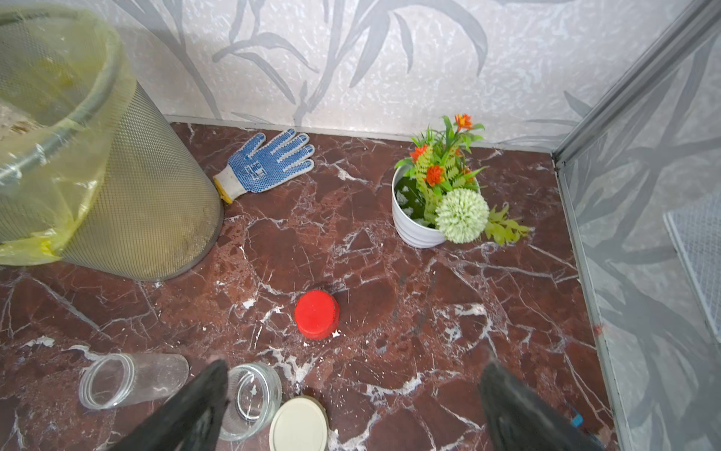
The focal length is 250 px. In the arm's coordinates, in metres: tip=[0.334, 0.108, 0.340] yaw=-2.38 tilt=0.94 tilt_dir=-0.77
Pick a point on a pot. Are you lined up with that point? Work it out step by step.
Pot: at (414, 226)
Spot straight below the gripper: (362, 369)
Offset right in the image ≈ 0.077 m
Offset up in the image ≈ 0.173 m
Image right, in the arm's axes = (cos(yaw), sin(yaw)) = (cos(-2.38), sin(-2.38)) = (-0.724, -0.690)
Image up, in the arm's axes = (-sin(yaw), cos(yaw)) = (0.690, -0.724)
Move = offset right * image right + offset up * image up = 0.077 * (-0.724, -0.690) + 0.173 * (0.690, -0.724) = (0.064, -0.178) m
Target = tip + move = (0.334, 0.108) + (0.064, -0.178) = (0.398, -0.070) m
Distance to move = sqrt(0.064^2 + (-0.178)^2) = 0.189 m
Lined up (within 0.02 m)? 0.189 >= 0.02, so no
